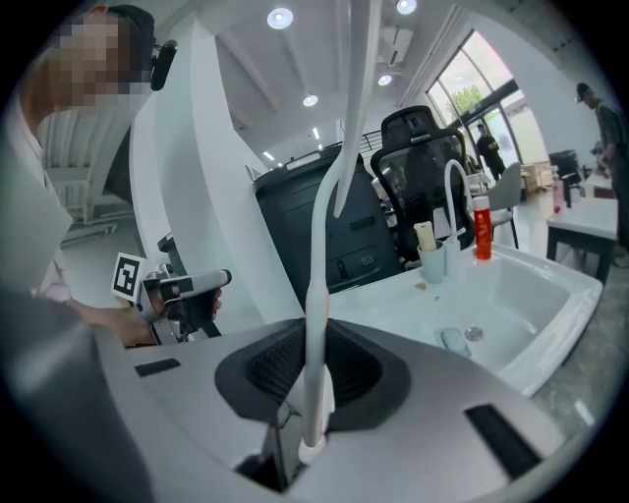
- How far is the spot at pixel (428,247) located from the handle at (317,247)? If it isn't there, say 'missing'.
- 15.6 inches.
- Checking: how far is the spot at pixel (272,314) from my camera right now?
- 15.9 inches.
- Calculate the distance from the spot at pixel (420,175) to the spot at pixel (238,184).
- 31.4 inches.
